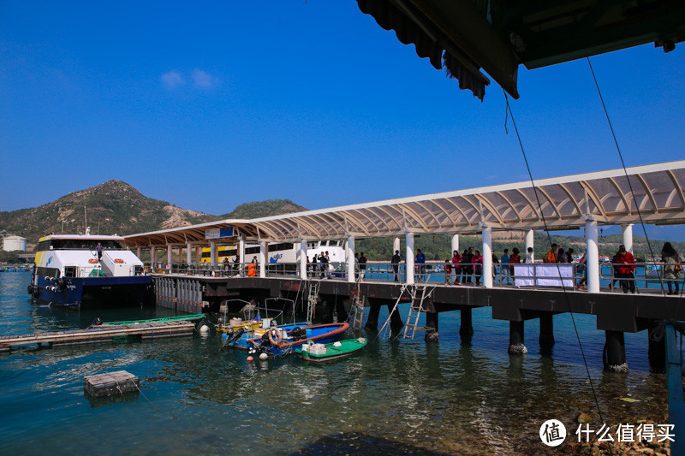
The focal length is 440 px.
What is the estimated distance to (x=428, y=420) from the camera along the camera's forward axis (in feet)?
36.7

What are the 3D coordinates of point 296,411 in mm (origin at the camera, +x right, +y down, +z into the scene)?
(-1262, 5072, 12023)

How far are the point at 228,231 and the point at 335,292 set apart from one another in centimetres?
1357

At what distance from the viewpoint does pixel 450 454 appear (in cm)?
917

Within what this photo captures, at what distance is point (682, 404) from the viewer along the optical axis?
16.5 ft

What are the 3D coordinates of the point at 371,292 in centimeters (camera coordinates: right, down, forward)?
(149, 333, 2264)

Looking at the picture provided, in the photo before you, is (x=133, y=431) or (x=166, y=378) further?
(x=166, y=378)

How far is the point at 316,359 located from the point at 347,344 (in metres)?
1.91

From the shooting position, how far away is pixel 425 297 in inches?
780

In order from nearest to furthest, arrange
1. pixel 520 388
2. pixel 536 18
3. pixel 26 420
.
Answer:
pixel 536 18, pixel 26 420, pixel 520 388

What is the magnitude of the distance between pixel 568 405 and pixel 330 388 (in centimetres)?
696

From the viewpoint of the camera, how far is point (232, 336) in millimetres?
19750

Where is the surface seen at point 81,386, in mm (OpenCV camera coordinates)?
(-8746, 5314, 14641)

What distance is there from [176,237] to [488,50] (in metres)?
45.2

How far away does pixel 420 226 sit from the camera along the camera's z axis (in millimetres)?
22125

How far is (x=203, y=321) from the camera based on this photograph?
1155 inches

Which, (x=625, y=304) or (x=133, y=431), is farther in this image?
(x=625, y=304)

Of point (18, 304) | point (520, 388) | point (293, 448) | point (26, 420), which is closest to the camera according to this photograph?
point (293, 448)

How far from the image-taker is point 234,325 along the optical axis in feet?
71.2

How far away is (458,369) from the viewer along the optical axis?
16.5m

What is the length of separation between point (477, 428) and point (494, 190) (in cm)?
972

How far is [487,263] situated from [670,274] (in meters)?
6.19

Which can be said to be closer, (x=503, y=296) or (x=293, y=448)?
(x=293, y=448)
